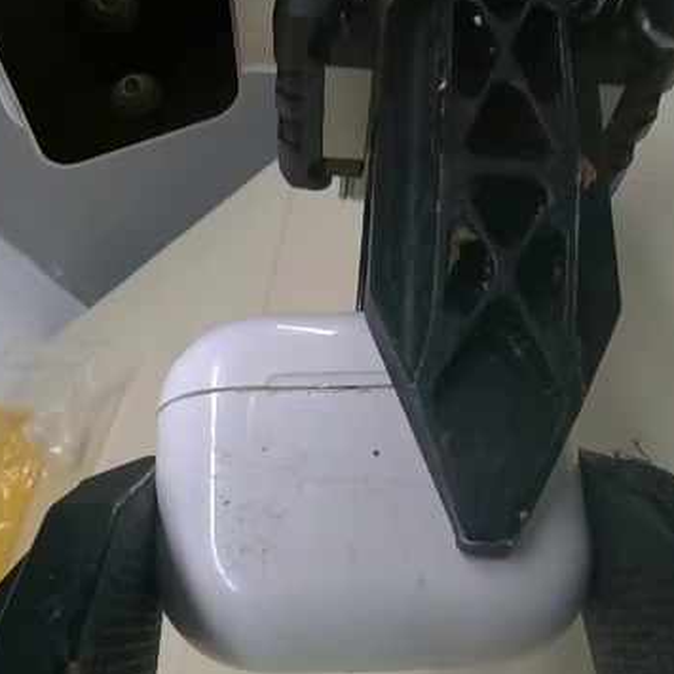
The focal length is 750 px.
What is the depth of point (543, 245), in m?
0.08
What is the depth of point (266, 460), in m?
0.09
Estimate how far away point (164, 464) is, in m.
0.09
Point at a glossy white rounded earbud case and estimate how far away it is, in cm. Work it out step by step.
Pixel: (308, 509)
Opposite edges: (367, 328), (377, 670)
Apparent size = √((377 - 367)² + (670 - 328)²) = 342 px
True size ≈ 4.0 cm
Depth = focal length · true size / apparent size = 750 · 4.0 / 342 = 8.8 cm
